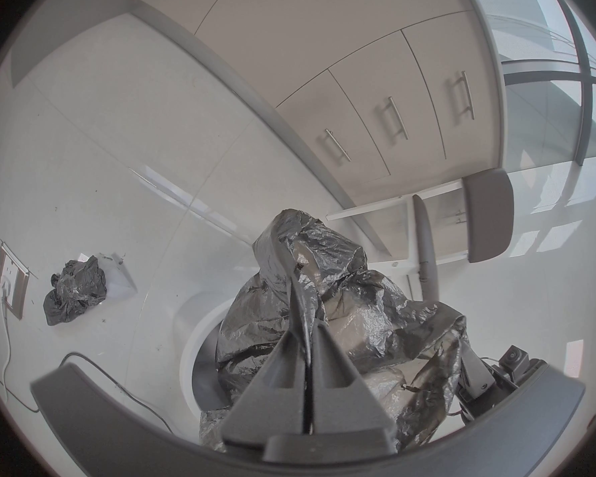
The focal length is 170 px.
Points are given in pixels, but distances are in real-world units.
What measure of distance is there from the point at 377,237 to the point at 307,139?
838 millimetres

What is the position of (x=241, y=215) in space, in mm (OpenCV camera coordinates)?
(-169, -67, 502)

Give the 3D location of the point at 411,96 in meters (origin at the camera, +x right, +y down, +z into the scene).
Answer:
(0.316, -0.394, 0.332)

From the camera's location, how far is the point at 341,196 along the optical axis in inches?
34.50

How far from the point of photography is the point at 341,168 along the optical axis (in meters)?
0.661

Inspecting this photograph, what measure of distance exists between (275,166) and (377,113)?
1.312 feet

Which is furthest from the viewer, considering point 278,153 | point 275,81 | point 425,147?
point 278,153

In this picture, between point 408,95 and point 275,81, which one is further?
point 275,81

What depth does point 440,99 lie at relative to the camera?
0.300 m

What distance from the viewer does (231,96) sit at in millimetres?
494

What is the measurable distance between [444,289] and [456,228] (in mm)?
411

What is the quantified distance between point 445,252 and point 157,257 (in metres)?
1.517

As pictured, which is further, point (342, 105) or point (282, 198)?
point (282, 198)

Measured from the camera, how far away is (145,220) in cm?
31.3

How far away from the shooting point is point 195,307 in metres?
0.374

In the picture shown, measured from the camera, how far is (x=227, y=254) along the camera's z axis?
0.458 meters

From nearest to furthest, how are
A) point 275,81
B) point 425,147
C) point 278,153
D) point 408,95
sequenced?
point 408,95
point 275,81
point 425,147
point 278,153

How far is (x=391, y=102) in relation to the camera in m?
0.355

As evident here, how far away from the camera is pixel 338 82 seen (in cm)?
37.0

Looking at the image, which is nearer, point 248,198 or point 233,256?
point 233,256

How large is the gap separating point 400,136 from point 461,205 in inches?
19.25

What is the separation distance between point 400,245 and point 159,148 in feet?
4.266

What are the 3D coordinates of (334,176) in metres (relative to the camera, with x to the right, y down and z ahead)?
(0.158, -0.267, 0.708)
